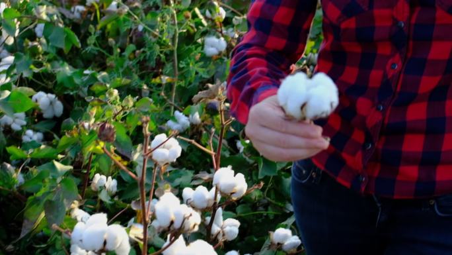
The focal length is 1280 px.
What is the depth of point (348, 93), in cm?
188.3
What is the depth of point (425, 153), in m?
1.833
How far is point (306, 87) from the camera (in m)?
1.519
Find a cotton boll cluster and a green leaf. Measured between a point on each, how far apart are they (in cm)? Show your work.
Cotton boll cluster: pixel (308, 96), depth ≈ 151.6 cm
Green leaf: pixel (55, 168), depth ≈ 230.2 cm
Difference in the image plane ≈ 41.9 cm
Depth difference = 230.2 − 151.6 = 78.6 cm
Distance = √(difference in the image plane² + depth difference²) = √(41.9² + 78.6²) = 89.1 cm
